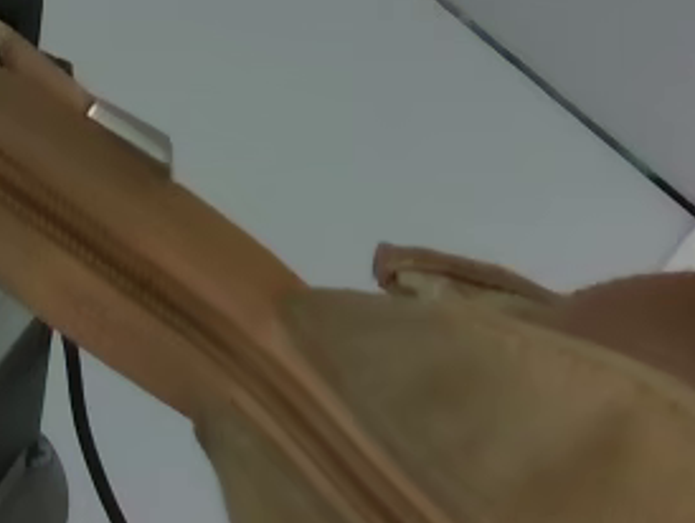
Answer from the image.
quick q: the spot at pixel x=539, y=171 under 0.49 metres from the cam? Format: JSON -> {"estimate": false}
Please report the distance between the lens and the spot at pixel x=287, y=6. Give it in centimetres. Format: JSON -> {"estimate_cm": 83.6}
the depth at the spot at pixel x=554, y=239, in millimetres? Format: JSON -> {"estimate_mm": 872}
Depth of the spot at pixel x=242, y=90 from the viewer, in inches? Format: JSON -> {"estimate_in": 32.6}
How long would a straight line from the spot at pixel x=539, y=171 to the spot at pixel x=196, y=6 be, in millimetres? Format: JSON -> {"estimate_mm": 213}
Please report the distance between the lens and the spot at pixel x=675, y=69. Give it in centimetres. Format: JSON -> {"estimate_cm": 77.2}
